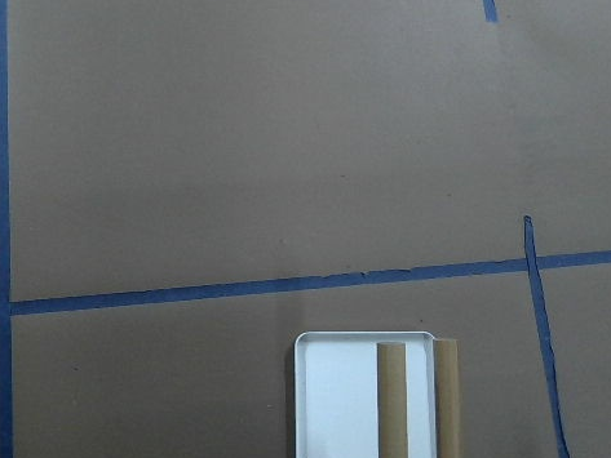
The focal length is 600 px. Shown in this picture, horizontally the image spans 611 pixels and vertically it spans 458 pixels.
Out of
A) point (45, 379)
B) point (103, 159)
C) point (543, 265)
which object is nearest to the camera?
point (45, 379)

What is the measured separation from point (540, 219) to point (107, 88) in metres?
0.36

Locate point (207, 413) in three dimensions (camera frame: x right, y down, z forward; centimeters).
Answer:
(-7.1, 13.3, 43.5)

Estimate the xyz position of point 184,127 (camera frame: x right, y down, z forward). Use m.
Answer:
(-0.096, -0.080, 0.466)

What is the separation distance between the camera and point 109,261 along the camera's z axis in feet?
1.45

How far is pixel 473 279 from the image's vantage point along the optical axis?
1.575 feet

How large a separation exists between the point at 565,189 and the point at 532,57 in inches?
4.55

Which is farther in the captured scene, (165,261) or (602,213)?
(602,213)

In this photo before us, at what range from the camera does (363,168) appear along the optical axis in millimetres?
482

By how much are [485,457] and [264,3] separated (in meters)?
0.40

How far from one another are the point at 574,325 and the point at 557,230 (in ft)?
0.25

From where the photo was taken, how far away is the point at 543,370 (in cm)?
47.6

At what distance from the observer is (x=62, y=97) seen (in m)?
0.46

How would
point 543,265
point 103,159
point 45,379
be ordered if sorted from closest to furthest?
point 45,379
point 103,159
point 543,265

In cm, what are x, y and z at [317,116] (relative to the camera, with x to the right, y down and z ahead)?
(0.9, -9.1, 48.3)

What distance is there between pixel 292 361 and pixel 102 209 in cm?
18.3

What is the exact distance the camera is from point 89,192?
1.469 ft

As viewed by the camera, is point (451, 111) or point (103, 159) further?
point (451, 111)

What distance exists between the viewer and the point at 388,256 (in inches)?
18.63

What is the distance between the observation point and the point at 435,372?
46.3cm

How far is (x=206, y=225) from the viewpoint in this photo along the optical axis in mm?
457

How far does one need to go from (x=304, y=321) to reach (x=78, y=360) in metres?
0.17

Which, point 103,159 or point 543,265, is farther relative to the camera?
point 543,265
